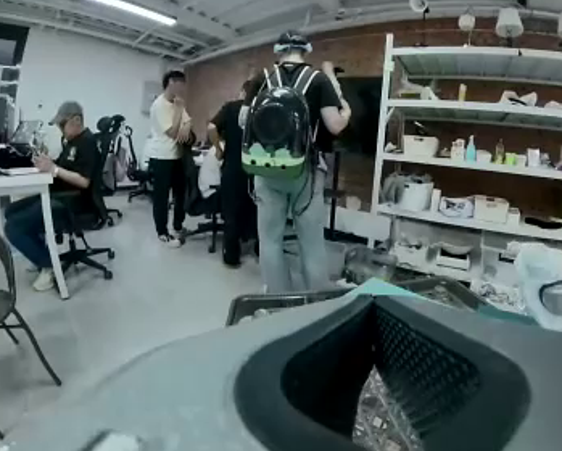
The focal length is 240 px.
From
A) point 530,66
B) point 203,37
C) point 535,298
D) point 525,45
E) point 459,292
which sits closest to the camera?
point 535,298

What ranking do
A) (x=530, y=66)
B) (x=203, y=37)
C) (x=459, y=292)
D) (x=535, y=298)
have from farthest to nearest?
(x=203, y=37) → (x=530, y=66) → (x=459, y=292) → (x=535, y=298)

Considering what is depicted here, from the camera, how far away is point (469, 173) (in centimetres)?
165.0

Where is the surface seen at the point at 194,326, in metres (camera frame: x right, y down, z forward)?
(-0.531, 0.596, 1.500)

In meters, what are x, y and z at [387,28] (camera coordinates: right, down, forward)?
(0.970, -2.053, 1.839)

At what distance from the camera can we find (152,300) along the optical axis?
5.539 feet

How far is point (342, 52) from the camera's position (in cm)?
223.3

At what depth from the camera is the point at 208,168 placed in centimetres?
232.5

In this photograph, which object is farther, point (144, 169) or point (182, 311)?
point (144, 169)

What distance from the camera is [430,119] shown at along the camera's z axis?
5.831 ft

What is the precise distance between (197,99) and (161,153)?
2.56 metres

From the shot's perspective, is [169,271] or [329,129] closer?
[329,129]

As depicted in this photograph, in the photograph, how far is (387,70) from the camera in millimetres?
1457

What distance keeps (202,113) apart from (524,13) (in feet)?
15.21

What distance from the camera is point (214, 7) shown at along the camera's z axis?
260.9cm

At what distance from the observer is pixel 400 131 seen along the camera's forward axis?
1975mm

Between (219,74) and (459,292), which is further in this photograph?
(219,74)

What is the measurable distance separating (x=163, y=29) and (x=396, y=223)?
4343 mm

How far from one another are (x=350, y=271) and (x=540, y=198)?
1.76 meters

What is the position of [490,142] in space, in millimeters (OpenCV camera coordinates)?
(1775, -680, 1491)

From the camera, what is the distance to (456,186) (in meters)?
1.76

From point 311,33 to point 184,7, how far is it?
180.7 centimetres

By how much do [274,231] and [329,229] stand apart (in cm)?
124.6
